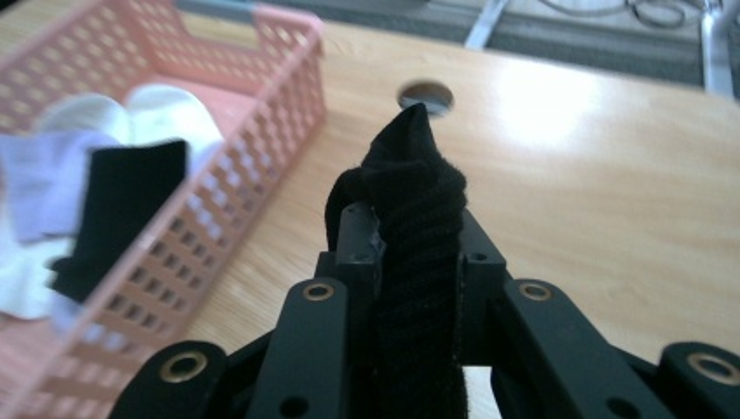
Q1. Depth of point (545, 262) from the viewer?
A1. 246mm

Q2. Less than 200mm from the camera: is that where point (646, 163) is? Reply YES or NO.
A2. NO

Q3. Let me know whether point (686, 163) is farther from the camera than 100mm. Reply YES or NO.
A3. YES

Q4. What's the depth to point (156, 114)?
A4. 337mm

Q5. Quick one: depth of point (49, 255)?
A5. 267mm

